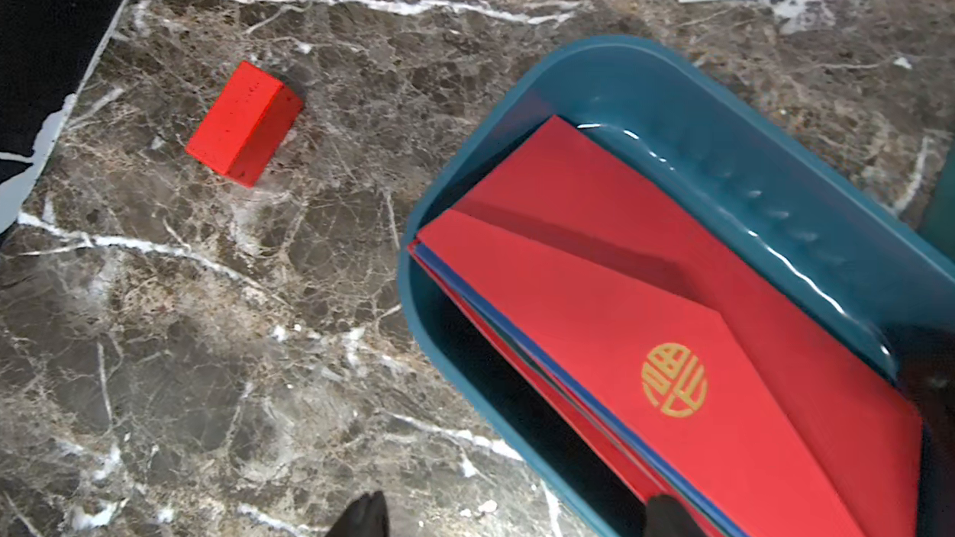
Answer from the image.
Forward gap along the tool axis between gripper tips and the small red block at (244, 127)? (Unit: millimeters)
212
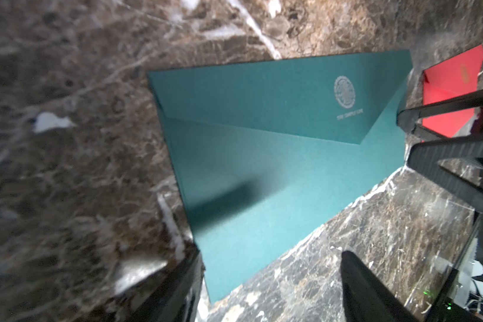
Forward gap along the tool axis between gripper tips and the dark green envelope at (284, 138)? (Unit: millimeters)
43
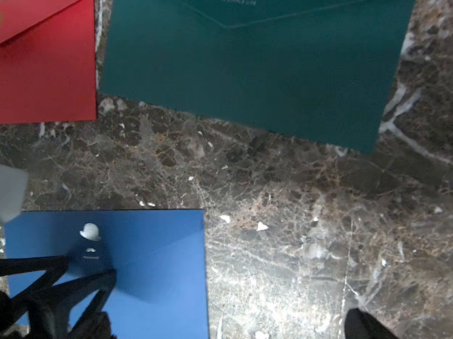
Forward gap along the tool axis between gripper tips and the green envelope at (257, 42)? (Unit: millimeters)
137
